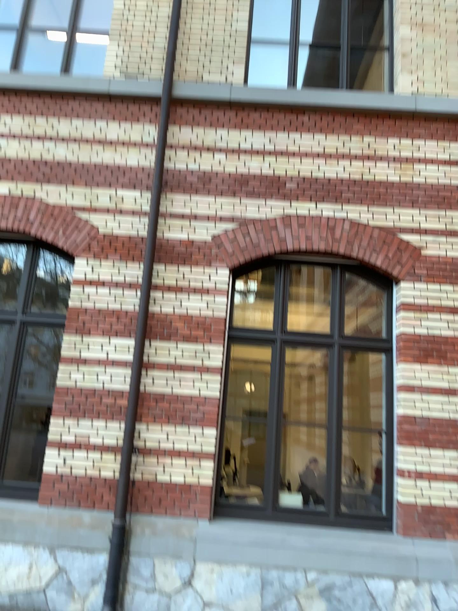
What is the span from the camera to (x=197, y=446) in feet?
15.3

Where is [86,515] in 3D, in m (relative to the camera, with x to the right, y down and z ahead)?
(-1.25, 1.91, 4.46)

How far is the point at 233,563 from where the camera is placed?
433 cm

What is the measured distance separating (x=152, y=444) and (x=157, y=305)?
4.28ft

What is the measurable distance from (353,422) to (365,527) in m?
0.94

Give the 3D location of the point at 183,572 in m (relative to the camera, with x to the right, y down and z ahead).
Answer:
(-0.38, 2.33, 4.30)

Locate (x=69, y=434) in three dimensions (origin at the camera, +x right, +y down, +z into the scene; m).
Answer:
(-1.48, 1.26, 4.70)

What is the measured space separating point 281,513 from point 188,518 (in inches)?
33.5

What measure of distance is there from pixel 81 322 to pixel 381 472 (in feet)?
10.5

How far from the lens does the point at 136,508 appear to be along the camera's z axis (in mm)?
4480

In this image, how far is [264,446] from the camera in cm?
491

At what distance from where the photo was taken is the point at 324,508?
468 centimetres

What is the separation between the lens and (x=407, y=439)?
4664 mm

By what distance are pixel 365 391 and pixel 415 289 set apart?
1119 mm

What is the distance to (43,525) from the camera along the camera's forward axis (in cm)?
444

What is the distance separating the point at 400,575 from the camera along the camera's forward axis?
169 inches

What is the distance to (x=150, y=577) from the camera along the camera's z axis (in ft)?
14.0

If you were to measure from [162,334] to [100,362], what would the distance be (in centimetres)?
65
